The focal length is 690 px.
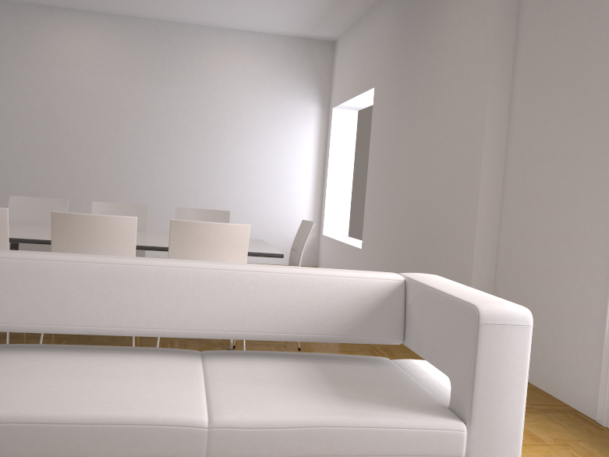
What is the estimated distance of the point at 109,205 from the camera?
19.7ft

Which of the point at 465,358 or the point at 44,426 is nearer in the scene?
the point at 44,426

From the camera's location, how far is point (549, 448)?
332cm

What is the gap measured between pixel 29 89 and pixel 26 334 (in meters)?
6.06

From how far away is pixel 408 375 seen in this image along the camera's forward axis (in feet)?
8.16

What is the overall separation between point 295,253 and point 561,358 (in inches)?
82.9

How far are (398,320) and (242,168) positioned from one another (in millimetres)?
8130

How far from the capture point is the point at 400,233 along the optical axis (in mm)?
6871

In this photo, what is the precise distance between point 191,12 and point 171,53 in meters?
0.86

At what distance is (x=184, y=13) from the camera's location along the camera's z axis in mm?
9674

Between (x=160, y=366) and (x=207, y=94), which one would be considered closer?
(x=160, y=366)

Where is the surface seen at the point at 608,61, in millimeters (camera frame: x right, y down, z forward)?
(1745, -960, 3909)

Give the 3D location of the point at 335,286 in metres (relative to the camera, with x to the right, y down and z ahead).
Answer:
(0.12, 0.22, 2.57)

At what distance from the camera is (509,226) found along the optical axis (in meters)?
4.98

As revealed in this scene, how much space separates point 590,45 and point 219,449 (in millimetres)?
3407

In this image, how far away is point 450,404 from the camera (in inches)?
84.5

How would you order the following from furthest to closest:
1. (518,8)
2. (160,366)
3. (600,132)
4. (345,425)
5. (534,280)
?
(518,8) > (534,280) > (600,132) > (160,366) > (345,425)

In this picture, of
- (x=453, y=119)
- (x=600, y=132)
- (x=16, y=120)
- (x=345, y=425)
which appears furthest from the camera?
(x=16, y=120)

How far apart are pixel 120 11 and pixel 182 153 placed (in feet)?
7.11

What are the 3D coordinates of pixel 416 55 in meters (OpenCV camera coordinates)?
(1.10, -1.69, 6.73)

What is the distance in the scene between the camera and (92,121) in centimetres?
1011

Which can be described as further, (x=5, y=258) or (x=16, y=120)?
(x=16, y=120)

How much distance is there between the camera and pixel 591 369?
3.89 m
